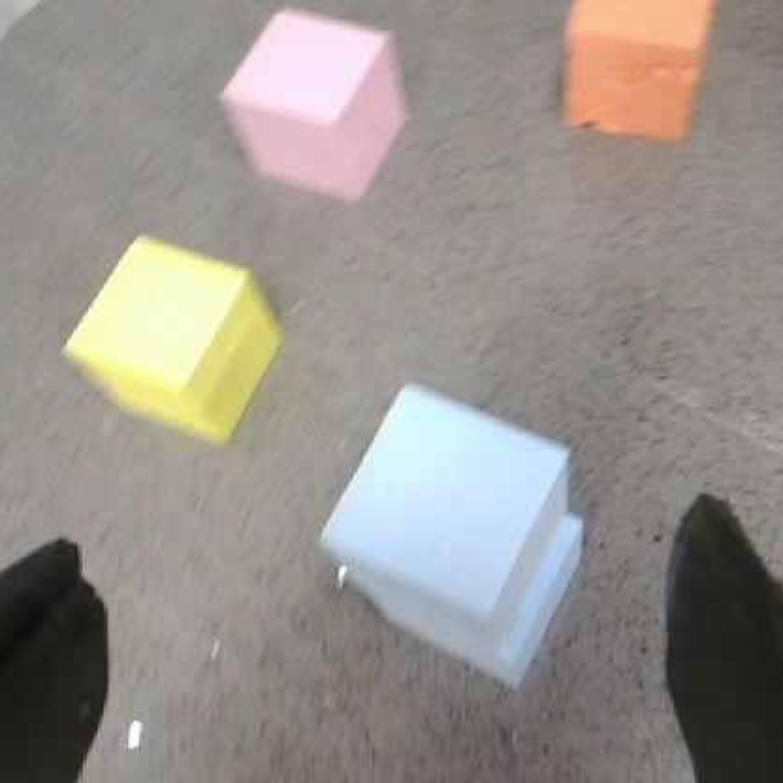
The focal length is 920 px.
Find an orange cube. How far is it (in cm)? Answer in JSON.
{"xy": [633, 64], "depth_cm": 44.0}
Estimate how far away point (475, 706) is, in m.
0.371
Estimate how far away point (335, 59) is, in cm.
45.0
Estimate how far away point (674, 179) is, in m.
0.465
